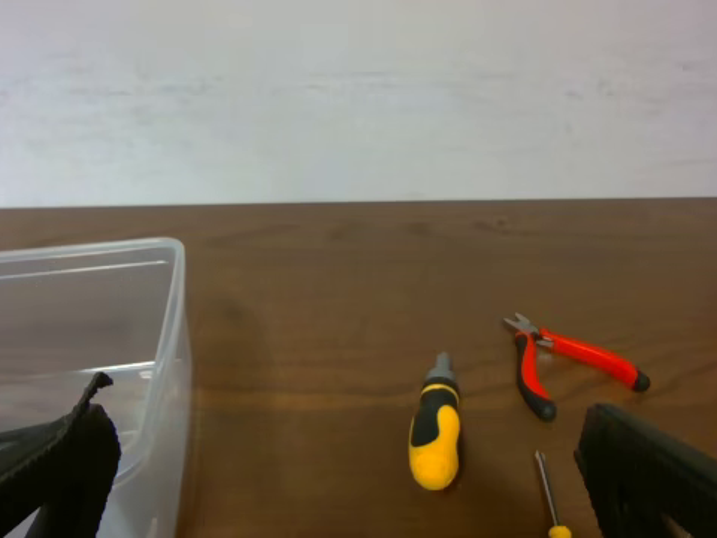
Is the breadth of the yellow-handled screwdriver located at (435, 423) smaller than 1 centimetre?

no

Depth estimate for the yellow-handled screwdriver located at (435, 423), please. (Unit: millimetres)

~273 millimetres

